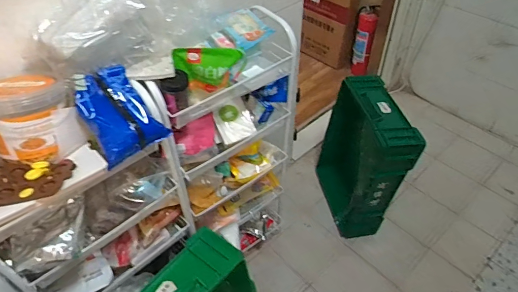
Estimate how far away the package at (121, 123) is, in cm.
78.3
